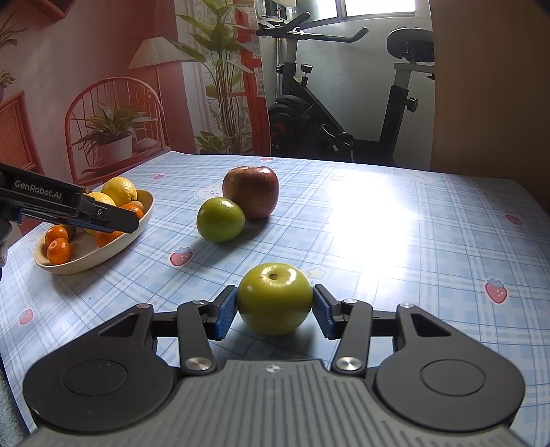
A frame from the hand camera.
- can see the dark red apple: Yes.
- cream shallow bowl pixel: (89, 263)
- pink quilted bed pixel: Can't see any pink quilted bed.
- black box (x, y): Black box not visible.
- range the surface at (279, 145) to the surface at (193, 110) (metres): 0.507
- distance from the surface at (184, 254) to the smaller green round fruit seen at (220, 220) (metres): 0.055
